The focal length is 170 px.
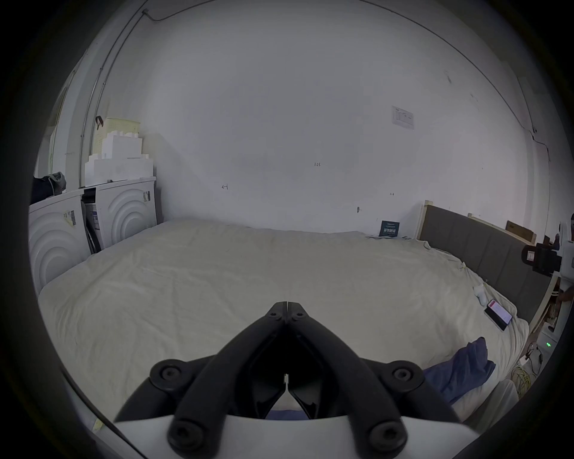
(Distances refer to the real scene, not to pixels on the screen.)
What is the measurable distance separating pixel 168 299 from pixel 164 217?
46.30 inches

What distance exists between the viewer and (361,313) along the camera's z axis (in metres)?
0.433

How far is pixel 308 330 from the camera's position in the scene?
0.248 ft

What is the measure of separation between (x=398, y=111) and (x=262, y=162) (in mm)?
1162

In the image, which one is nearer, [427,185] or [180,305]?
[180,305]

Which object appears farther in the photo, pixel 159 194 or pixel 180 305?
pixel 159 194

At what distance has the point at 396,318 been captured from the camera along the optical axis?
1.310 feet

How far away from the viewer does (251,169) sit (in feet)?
3.693

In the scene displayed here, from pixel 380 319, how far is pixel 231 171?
1.209 metres

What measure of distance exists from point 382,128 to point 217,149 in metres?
1.238

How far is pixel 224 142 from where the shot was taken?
106.9cm

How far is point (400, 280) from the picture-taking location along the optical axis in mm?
585

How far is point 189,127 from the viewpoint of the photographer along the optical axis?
1027 mm

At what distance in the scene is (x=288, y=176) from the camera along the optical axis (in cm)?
113.3

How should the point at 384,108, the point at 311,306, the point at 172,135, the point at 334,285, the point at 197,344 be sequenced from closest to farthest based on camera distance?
1. the point at 197,344
2. the point at 311,306
3. the point at 334,285
4. the point at 384,108
5. the point at 172,135

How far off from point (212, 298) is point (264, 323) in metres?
0.443

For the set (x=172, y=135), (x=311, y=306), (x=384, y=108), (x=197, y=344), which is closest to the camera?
(x=197, y=344)

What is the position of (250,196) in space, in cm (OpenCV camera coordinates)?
(-26.4, -24.3, 118.1)

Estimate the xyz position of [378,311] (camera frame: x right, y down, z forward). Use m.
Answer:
(0.279, 0.251, 0.432)

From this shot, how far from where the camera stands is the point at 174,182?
1.162m

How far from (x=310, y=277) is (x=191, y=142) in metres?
1.276

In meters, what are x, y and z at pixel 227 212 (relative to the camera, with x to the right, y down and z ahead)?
(-0.452, -0.131, 1.220)

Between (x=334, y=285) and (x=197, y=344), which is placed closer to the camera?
(x=197, y=344)
